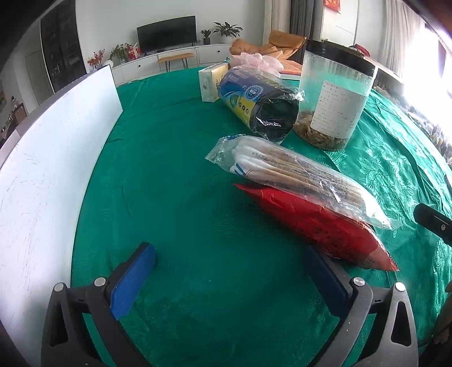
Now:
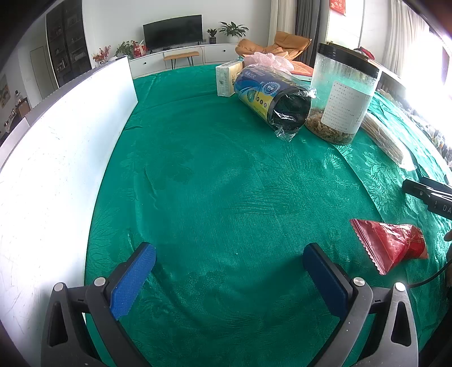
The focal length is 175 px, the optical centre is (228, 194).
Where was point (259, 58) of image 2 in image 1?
[245, 58]
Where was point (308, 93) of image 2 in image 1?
[295, 96]
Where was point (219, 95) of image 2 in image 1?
[203, 101]
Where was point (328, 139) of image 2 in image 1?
[319, 145]
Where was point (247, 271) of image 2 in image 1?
[221, 298]
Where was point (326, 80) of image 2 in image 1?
[315, 80]
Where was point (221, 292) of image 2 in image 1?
[194, 318]
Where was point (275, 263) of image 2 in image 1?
[251, 291]
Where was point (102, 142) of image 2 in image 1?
[83, 158]
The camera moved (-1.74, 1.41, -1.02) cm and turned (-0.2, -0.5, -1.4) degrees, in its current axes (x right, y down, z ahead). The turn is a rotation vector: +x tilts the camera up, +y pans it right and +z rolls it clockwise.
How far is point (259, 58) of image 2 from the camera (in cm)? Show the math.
Same point in image 1: (245, 58)
Lens distortion: too large to triangulate
Estimated depth ≈ 22.6 cm
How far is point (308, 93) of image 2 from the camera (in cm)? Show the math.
Same point in image 1: (295, 96)
Lens distortion: too large to triangulate
Estimated depth ≈ 15.2 cm
